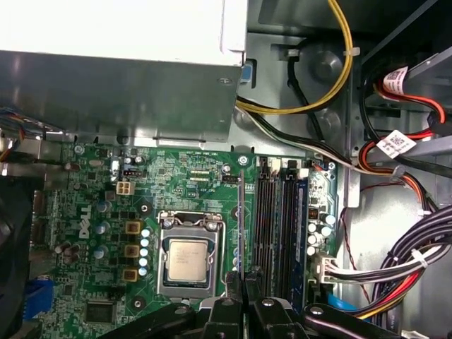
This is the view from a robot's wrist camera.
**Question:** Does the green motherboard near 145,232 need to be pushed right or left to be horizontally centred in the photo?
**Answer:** right

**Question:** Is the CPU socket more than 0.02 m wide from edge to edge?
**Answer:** yes

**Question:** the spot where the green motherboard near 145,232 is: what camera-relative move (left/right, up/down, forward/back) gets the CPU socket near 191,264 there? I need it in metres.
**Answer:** left by 0.035, up by 0.025, back by 0.001

